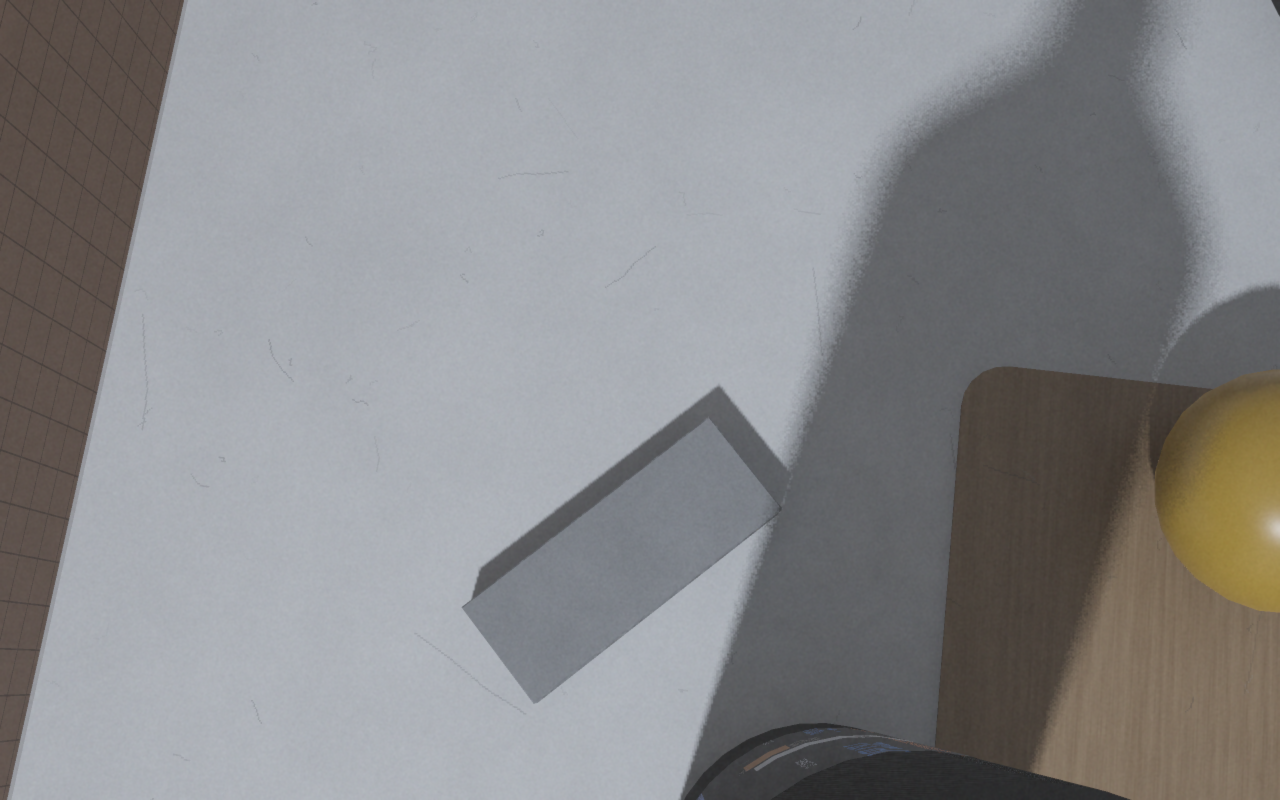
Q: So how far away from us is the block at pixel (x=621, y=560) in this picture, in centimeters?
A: Somewhere near 41.1 cm.
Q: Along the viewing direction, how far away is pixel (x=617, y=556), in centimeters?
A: That's 41.1 cm.
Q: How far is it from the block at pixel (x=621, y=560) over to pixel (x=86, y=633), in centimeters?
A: Approximately 15.5 cm.
